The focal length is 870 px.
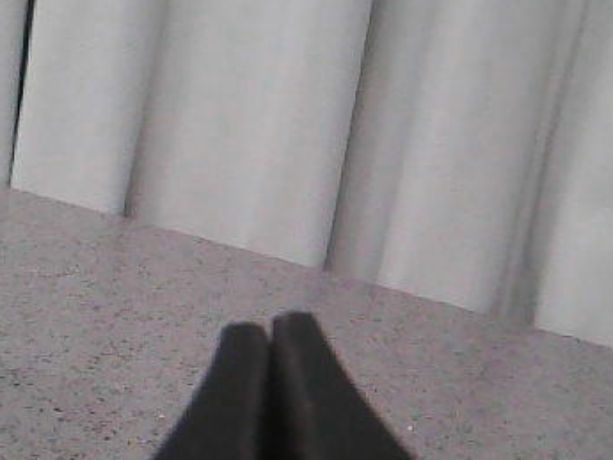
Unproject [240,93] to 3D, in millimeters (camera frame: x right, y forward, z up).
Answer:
(-52, 680, 108)

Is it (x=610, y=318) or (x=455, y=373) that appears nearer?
(x=455, y=373)

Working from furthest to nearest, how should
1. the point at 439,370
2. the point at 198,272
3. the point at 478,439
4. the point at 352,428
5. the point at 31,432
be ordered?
the point at 198,272, the point at 439,370, the point at 478,439, the point at 31,432, the point at 352,428

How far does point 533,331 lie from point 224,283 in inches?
9.52

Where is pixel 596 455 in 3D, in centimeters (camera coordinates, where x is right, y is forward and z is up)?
(16.6, 52.8, -12.9)

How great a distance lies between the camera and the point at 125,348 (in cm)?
50.6

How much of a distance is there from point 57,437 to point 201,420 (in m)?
0.35

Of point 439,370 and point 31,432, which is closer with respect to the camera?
point 31,432

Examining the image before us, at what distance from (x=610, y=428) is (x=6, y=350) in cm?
36.5

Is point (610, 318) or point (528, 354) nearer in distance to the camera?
point (528, 354)

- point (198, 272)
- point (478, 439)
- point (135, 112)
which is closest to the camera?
point (478, 439)

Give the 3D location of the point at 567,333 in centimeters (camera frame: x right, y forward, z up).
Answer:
(20.2, 69.9, -7.9)

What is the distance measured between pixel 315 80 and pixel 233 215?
0.13 m

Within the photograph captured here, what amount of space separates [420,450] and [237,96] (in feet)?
1.04

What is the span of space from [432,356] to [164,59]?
1.018ft

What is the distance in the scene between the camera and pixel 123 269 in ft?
1.99

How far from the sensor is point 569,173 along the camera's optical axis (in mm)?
679

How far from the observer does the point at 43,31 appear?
0.66m

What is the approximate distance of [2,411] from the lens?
42.3cm

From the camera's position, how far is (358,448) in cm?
8.4

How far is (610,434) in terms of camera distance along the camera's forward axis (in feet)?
1.82

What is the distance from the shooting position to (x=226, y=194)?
699 mm

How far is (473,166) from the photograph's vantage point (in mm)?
669
